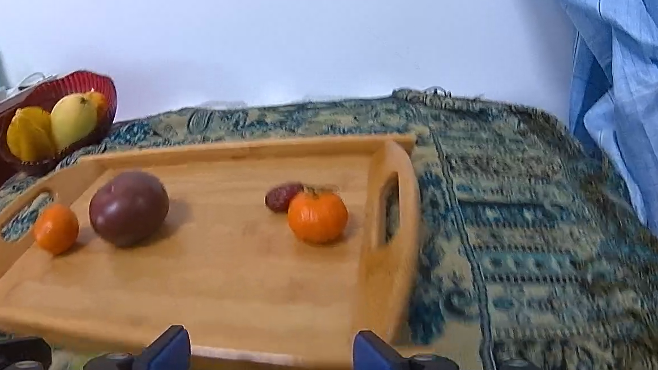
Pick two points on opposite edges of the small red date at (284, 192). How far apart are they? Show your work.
Physical size ≈ 2.7 cm
Opposite edges: (271, 210), (292, 181)
Size in the image = sqrt((292 - 271)^2 + (210 - 181)^2) = 36 px
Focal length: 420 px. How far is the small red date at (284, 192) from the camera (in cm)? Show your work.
Distance = focal length * physical size / size in the image = 420 * 2.7 / 36 = 31.5 cm
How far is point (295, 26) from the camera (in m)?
0.64
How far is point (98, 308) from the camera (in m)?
0.27
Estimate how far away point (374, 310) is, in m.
0.21
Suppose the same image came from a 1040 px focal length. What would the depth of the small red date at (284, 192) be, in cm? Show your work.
Distance = focal length * physical size / size in the image = 1040 * 2.7 / 36 = 78.0 cm
